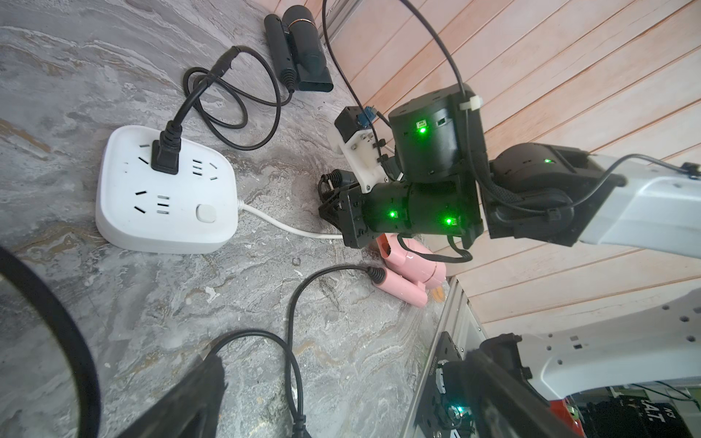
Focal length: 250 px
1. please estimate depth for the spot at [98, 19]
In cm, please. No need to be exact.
24
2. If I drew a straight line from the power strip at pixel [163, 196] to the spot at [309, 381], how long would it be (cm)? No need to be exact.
21
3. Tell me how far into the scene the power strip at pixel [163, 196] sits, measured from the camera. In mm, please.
195
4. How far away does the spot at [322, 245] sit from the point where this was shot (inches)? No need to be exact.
14
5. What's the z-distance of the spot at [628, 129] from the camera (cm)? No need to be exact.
45
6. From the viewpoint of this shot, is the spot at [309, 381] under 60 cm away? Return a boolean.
true
